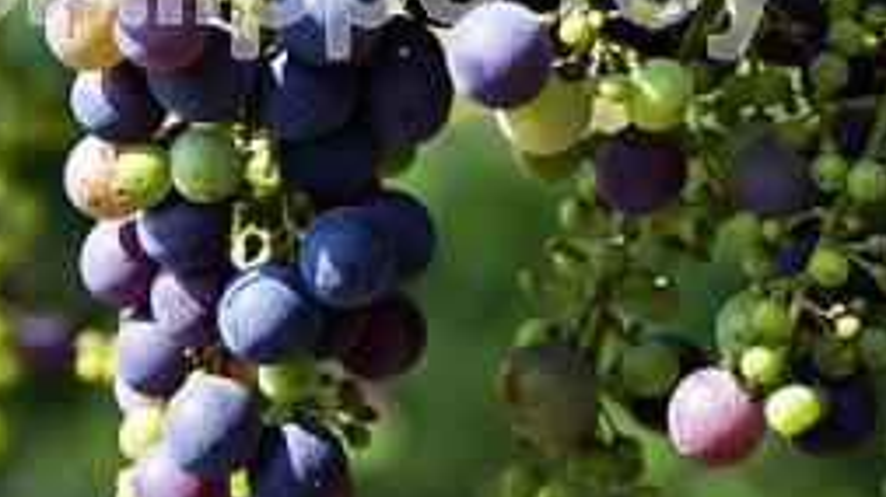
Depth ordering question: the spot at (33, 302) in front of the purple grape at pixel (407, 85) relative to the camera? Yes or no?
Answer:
no
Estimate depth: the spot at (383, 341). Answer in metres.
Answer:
It's roughly 0.445 m from the lens.
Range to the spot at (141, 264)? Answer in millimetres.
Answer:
The depth is 440 mm.
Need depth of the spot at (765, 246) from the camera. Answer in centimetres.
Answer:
Somewhere near 43.5 cm.
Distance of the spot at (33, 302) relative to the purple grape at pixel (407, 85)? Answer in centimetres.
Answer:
About 22.6 cm, straight-line.
